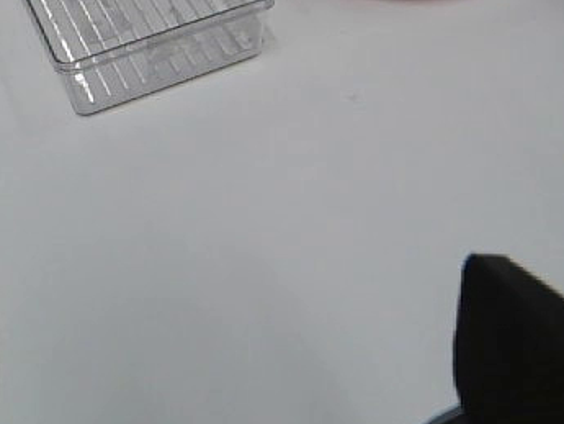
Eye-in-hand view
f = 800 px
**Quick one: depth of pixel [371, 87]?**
48.2 centimeters

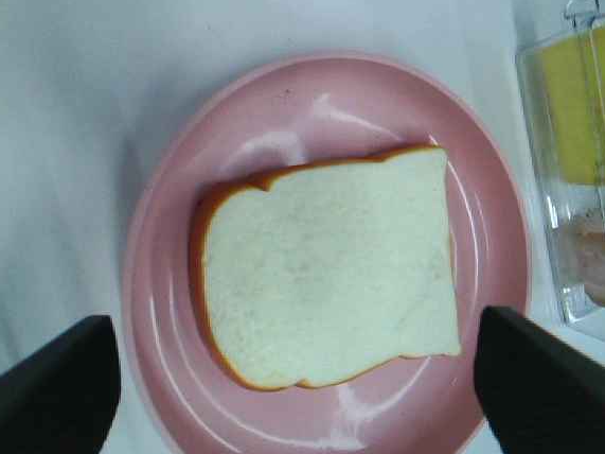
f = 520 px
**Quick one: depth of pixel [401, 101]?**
25.5 centimeters

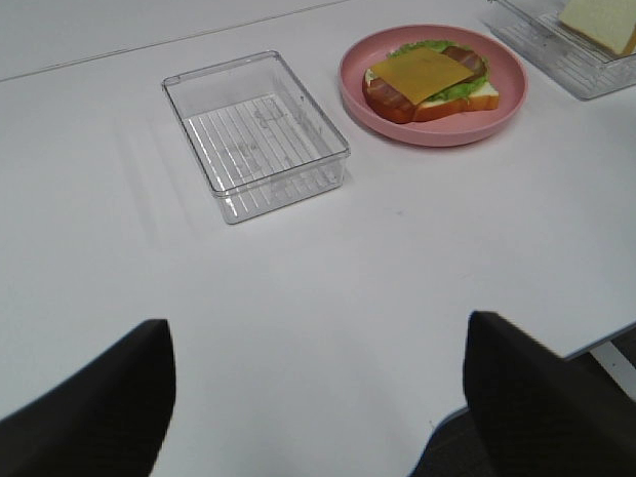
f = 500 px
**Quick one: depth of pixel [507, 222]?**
46.9 centimeters

